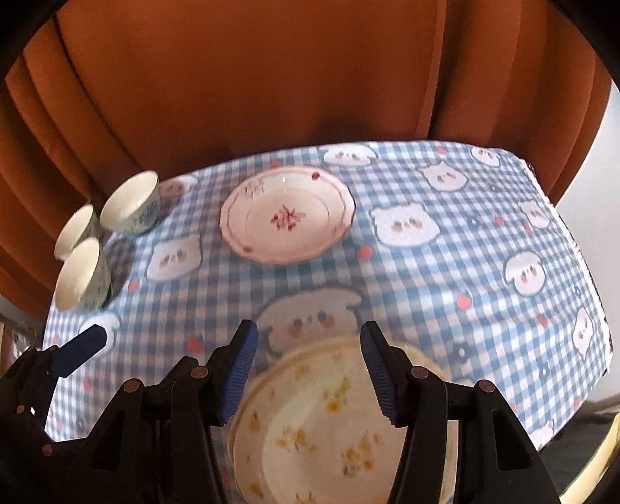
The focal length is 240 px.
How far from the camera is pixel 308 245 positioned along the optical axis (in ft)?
0.940

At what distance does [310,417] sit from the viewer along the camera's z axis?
187 millimetres

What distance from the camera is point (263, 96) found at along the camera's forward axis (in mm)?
319

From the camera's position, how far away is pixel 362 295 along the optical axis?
261 mm

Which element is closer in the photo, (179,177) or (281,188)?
(281,188)

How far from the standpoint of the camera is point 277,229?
1.018 feet

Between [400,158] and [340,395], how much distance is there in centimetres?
40.6

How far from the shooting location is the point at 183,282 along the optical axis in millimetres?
285

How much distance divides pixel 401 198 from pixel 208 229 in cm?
29.6

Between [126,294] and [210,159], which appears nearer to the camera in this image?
[126,294]

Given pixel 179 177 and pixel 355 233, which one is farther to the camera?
pixel 179 177

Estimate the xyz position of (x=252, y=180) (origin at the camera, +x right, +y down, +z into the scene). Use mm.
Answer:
(-83, -126, 333)

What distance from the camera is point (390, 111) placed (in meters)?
0.357

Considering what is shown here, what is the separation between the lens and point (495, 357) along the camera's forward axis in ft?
0.665

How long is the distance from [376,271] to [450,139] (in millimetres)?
393

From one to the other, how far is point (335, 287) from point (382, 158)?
27.9cm

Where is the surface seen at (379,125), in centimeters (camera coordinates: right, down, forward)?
(13.8, -27.0, 38.8)
